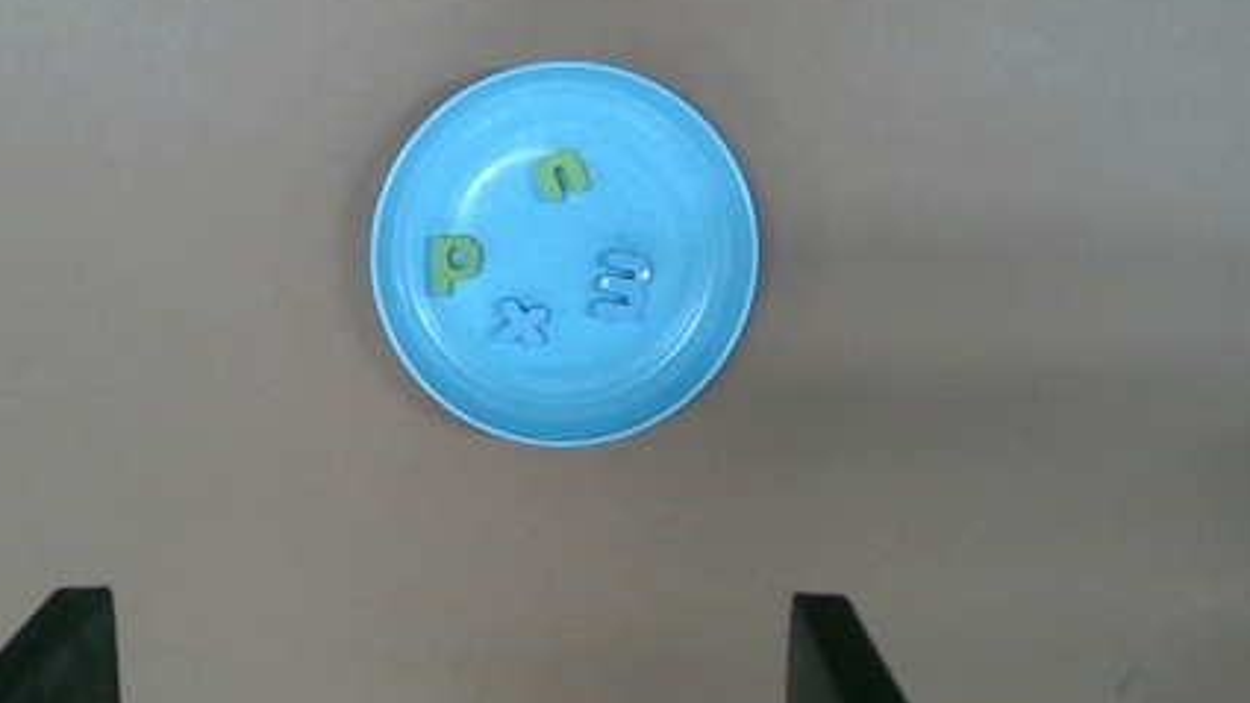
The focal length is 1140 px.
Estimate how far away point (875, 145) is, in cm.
61.5
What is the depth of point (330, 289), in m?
0.608
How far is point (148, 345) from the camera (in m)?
0.607
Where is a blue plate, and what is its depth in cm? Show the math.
Position in the image: (563, 230)
Edge pixels: (372, 254), (757, 254)
Apparent size = 757 - 372 = 385 px
Actual size ≈ 19.9 cm
Depth = focal length × actual size / apparent size = 1140 × 19.9 / 385 = 58.9 cm
